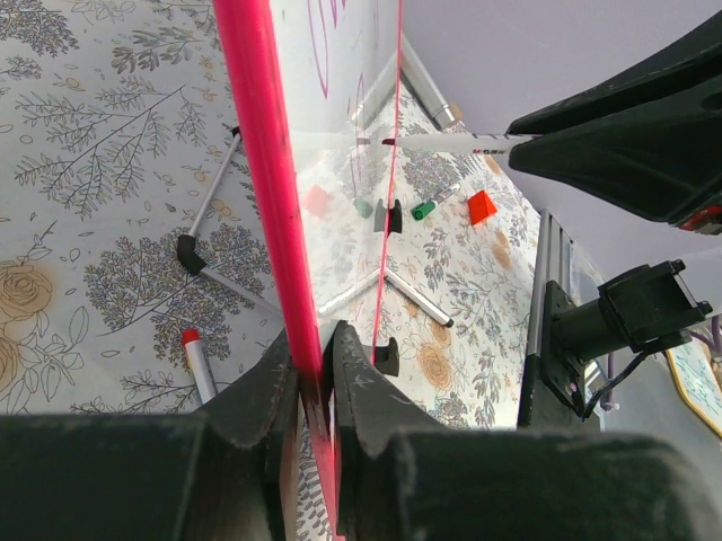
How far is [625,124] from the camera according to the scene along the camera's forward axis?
8.20 inches

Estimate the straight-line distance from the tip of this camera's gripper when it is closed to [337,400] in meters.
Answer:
0.063

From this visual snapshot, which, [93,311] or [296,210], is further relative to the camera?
[93,311]

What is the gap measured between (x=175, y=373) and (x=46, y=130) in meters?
0.160

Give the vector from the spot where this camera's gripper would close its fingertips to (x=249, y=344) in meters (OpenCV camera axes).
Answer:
(-0.054, 0.025, 0.145)

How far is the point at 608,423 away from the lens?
0.606 metres

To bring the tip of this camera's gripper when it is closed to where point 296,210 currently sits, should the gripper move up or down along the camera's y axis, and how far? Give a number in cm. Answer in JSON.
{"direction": "up", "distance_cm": 3.0}

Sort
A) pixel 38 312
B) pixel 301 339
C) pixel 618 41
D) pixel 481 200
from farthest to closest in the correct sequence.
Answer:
pixel 618 41 > pixel 481 200 > pixel 38 312 > pixel 301 339

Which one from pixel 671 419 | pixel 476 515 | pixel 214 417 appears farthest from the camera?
pixel 671 419

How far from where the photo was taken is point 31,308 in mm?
215

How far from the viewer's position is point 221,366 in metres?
0.272

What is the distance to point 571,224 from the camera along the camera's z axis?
0.870 metres

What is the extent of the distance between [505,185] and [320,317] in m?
0.721

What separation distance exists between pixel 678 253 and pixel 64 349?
914 millimetres

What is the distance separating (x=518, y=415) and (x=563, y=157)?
0.315 meters

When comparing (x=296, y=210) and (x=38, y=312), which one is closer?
(x=296, y=210)

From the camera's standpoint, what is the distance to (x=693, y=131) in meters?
0.202

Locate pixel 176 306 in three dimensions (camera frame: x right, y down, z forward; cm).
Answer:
(-10.6, 2.0, 27.0)

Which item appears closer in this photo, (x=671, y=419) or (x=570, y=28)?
(x=570, y=28)

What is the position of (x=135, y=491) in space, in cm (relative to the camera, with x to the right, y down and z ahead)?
(-1.4, 1.4, 3.0)

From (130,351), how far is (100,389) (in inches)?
0.98

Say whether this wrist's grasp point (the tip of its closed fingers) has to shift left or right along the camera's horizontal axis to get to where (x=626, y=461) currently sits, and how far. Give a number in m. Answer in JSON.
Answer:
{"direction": "right", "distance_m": 0.032}

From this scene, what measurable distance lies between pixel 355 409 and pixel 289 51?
0.058 metres

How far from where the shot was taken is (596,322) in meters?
0.567

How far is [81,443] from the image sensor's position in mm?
31

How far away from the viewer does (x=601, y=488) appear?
32 mm

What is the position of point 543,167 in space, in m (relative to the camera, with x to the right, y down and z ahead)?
(0.085, -0.049, 0.236)
